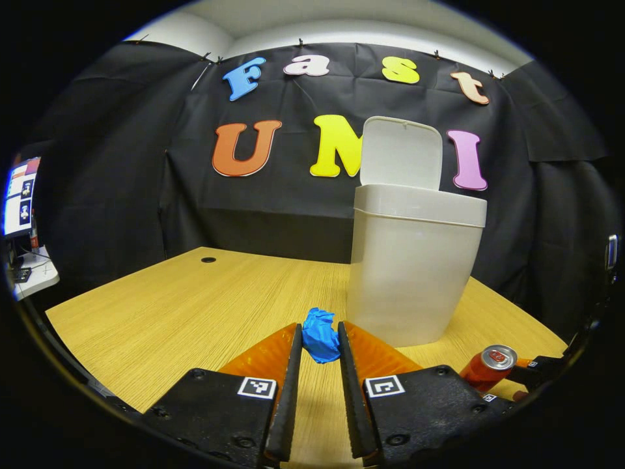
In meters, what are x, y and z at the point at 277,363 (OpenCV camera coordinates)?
(-0.019, 0.076, 0.088)

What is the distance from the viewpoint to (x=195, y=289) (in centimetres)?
41.7

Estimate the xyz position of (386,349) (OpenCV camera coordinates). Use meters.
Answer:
(0.042, 0.076, 0.098)

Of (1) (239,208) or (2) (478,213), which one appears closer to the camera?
(2) (478,213)

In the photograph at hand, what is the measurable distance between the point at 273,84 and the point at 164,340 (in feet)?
3.430

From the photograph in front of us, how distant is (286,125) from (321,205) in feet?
1.306

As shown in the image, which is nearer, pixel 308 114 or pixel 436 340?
pixel 436 340

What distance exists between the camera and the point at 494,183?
57.4cm

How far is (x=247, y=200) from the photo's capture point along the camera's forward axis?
74.8cm

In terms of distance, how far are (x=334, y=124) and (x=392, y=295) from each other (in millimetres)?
715

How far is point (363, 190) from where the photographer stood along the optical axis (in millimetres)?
270

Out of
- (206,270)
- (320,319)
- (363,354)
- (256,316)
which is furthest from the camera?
(206,270)

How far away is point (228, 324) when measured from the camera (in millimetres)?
316

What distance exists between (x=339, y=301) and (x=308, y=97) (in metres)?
0.847

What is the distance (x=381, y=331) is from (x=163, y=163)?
997 millimetres

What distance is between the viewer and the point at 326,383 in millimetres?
206

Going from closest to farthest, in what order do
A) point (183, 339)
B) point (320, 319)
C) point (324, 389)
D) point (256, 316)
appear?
point (320, 319), point (324, 389), point (183, 339), point (256, 316)

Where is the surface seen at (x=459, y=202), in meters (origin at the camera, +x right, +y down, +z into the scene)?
(0.186, -0.047, 0.214)

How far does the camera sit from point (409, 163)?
38.1 cm

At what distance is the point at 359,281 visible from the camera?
28.3 centimetres

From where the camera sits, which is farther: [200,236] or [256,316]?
[200,236]

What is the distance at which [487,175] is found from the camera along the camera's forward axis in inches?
22.65

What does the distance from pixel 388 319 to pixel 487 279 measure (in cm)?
71.5
